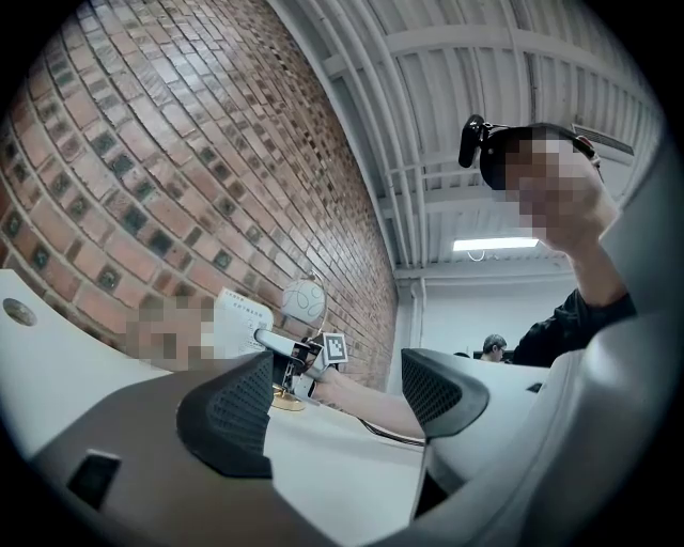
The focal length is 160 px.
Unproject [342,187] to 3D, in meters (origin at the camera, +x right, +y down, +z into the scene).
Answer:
(0.039, -0.538, 1.001)

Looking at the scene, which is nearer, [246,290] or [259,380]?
[259,380]

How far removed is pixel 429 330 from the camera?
253.4 cm

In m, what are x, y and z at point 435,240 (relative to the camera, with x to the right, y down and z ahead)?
(1.686, -0.476, 2.483)

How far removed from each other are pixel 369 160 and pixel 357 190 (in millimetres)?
852

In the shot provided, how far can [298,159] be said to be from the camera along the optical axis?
622 millimetres

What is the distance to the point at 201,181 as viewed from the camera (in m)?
0.30

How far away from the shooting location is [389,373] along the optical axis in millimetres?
2477

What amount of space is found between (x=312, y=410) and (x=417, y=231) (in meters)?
2.27

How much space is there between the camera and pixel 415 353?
80mm

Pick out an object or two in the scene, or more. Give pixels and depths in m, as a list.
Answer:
- card stand [241, 317]: 0.266 m

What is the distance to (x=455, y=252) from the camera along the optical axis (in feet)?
8.26

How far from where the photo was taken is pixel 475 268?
90.28 inches

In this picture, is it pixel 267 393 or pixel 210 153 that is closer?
pixel 267 393

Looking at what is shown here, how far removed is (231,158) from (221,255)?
28.6cm

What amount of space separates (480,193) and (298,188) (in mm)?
2144

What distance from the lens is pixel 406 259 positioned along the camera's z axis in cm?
240.4

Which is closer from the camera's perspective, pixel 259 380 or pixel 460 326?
pixel 259 380
